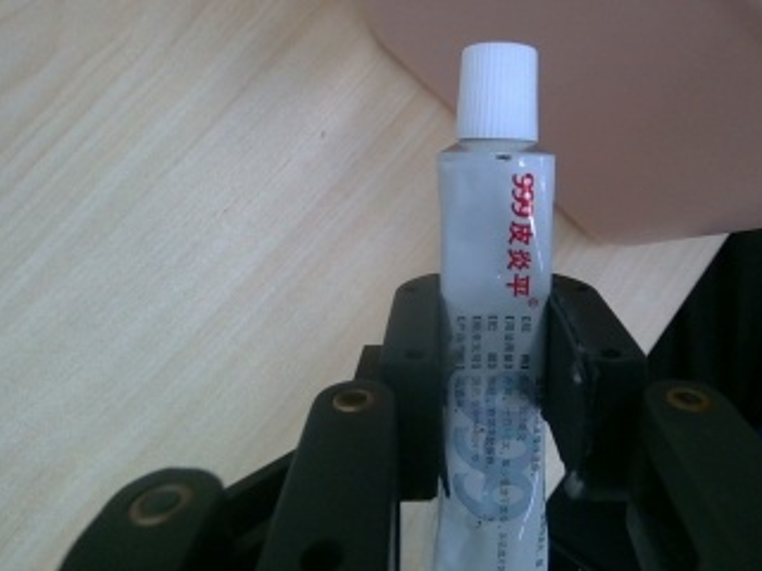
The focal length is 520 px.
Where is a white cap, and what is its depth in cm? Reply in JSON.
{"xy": [494, 86], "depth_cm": 8.8}
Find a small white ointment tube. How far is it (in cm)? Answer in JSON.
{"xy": [494, 274], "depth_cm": 9.2}
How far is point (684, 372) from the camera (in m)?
0.318
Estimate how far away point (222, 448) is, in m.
0.182
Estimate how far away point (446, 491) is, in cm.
9.7
